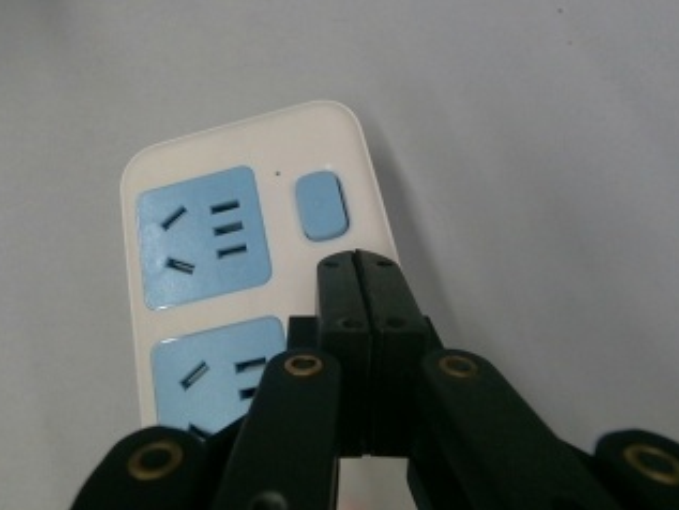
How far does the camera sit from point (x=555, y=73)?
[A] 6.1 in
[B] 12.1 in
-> A
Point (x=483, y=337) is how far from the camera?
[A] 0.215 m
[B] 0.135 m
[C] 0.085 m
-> B
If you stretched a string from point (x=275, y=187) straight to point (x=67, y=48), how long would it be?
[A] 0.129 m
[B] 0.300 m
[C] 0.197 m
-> A
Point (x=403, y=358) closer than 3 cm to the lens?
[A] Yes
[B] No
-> B
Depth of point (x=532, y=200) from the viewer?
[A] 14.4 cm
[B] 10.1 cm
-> A
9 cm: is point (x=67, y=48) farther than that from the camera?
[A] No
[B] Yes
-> B
